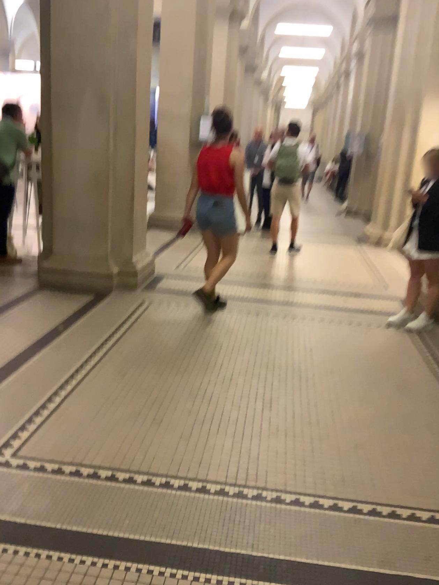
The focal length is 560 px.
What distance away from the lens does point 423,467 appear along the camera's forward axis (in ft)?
8.89

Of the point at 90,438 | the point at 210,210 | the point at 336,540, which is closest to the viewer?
the point at 336,540

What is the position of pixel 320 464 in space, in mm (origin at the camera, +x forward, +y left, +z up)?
(2665, -480, -817)

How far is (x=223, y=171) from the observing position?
452 centimetres

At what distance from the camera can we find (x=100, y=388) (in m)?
3.29

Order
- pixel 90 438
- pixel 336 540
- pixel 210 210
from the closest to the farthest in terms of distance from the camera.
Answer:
pixel 336 540
pixel 90 438
pixel 210 210

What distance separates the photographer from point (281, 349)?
4.15 metres

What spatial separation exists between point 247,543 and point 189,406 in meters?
1.10

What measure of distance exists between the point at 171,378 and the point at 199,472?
41.1 inches

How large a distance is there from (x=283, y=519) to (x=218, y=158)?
301 cm

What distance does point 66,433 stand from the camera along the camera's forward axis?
2.77 meters

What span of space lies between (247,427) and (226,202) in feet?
7.18

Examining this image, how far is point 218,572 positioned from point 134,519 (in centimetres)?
43

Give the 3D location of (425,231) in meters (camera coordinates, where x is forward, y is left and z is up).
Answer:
(4.57, -1.68, 0.50)

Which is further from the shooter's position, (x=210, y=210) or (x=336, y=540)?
(x=210, y=210)

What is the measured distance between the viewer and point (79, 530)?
2.12 m

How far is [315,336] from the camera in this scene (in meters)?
4.49

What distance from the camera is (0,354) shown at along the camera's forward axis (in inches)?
145

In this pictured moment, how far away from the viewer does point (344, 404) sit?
130 inches

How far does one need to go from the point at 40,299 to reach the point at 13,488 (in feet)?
8.87

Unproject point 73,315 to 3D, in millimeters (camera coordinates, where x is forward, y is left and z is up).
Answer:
(4509, 1165, -183)

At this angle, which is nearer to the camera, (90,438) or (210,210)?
(90,438)
